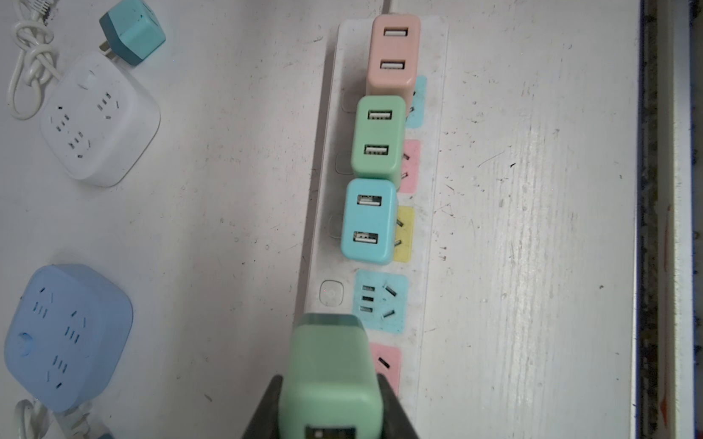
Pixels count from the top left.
- Give the pixel coordinates of a pale green plug. Format: JSON
- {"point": [328, 372]}
- Can you see a blue rounded socket block? Format: JSON
- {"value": true}
- Need depth of the empty blue socket from the camera. I need it in inches. Roughly is fine. Format: JSON
- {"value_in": 7}
- 5.1 inches — is the surface at [77, 357] closer than that to the camera? Format: JSON
- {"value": false}
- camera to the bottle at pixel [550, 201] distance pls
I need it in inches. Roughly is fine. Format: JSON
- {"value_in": null}
- Estimate the camera's range to the surface at [536, 283]. I need it in inches. Roughly is fine. Format: JSON
- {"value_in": 8}
